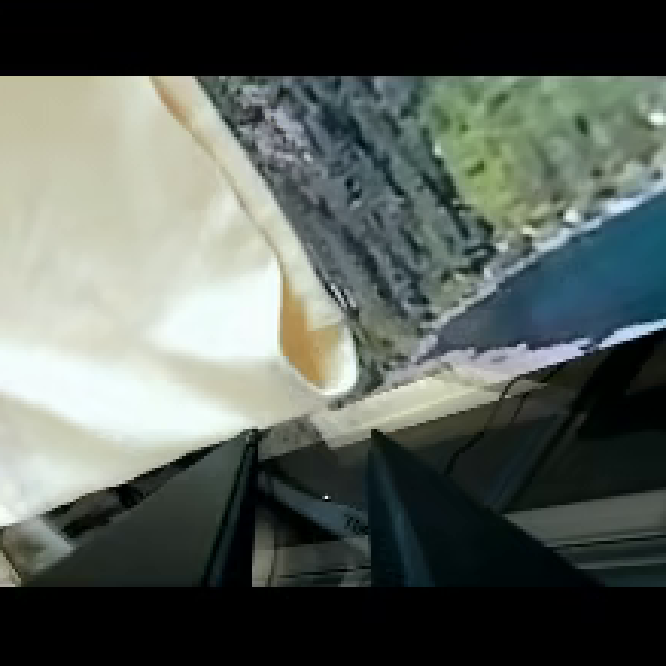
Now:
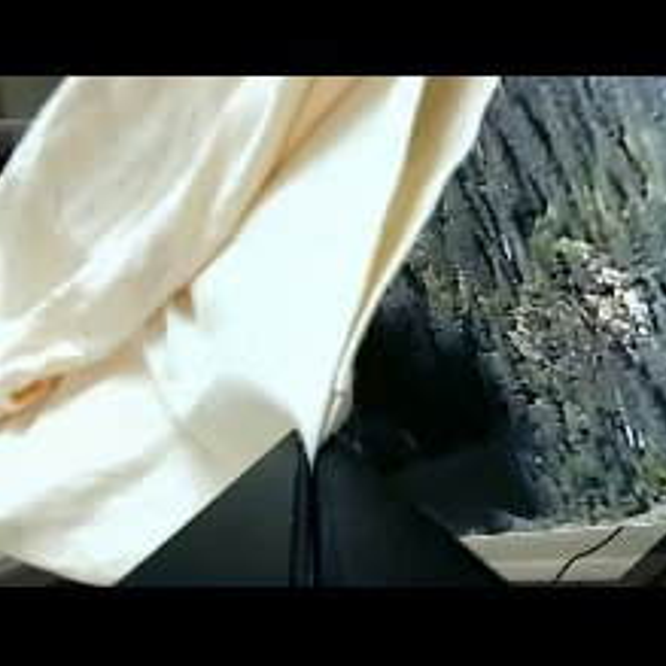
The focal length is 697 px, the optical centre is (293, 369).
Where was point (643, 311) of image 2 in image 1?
[297, 135]
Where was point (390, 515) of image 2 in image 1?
on the gripper
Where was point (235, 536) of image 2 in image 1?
on the gripper
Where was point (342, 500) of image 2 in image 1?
on the gripper
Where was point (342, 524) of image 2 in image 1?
on the gripper
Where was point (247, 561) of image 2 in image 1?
on the gripper
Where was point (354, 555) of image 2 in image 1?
on the gripper
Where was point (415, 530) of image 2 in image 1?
on the gripper
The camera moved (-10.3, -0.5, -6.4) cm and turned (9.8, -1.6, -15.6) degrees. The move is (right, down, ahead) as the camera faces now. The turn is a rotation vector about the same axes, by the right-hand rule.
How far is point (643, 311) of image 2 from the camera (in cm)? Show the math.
Same point in image 1: (297, 135)
Lens distortion: small
With the camera's turn undone = (297, 135) rotated by (-9.8, 1.6, 15.6) degrees = (360, 272)
Parallax in x = 360 - 643 = -283 px
Pixels from centre = 360 - 293 = 67 px
Depth = (focal length * move right - pixels from centre * move ahead) / parallax = (697 * (-10.3) - 67 * (-6.4)) / (-283) = (-7179.1 - (-428.8)) / (-283) = -6750.3 / (-283) = 23.9 cm
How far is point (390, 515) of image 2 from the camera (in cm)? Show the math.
Same point in image 1: it moves with the camera, so can't triangulate
Estimated depth ~ 11.9 cm
